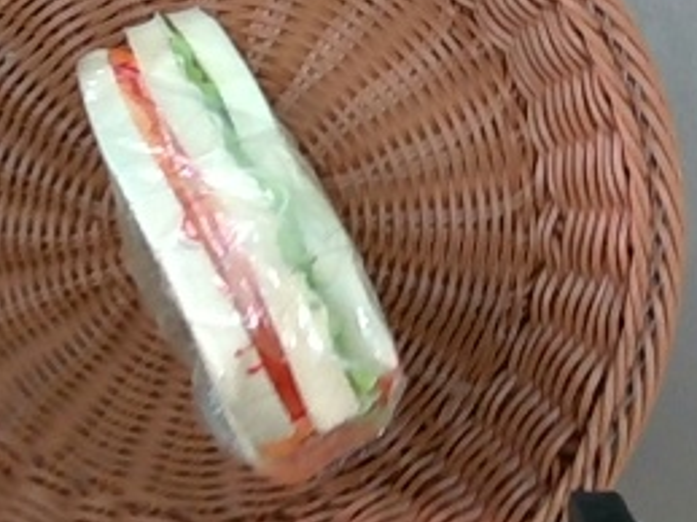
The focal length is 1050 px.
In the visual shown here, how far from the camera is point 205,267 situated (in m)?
0.278

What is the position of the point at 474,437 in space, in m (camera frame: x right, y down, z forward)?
(0.044, 0.060, 0.373)

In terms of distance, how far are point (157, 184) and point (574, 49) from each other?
133mm

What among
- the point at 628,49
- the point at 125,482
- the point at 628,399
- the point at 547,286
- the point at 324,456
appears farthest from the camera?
the point at 125,482

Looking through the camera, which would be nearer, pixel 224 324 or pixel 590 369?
pixel 224 324

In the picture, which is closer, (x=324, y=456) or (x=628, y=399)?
(x=324, y=456)

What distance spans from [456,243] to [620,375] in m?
0.073

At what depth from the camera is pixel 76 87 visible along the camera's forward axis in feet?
1.153

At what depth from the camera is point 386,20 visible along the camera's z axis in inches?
13.83

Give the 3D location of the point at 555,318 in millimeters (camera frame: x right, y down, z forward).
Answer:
(69, 19, 357)

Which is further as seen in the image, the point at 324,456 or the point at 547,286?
the point at 547,286

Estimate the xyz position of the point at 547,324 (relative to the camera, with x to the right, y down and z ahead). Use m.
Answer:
(0.067, 0.021, 0.361)

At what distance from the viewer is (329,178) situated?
1.178 feet

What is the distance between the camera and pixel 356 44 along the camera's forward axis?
35.1 centimetres

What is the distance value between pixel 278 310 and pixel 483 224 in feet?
0.386

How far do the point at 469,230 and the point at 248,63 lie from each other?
0.313 ft

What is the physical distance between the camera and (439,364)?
376 mm

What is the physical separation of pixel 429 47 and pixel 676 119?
92mm

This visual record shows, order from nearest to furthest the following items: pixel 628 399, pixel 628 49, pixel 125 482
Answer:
pixel 628 49
pixel 628 399
pixel 125 482

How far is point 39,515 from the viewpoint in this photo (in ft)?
1.235

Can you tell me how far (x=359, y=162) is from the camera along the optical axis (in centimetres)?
36.0

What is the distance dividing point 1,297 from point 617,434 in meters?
0.214

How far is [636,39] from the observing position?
0.306 metres
